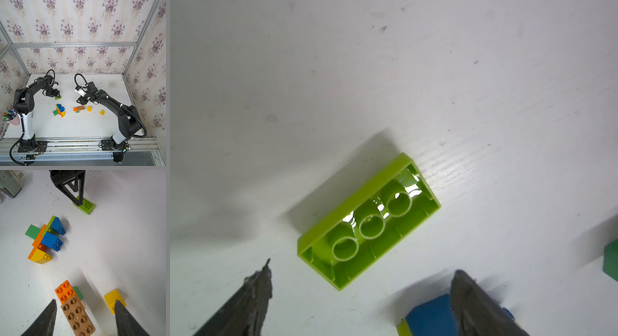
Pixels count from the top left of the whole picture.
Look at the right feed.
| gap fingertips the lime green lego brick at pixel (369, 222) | 0.027 m |
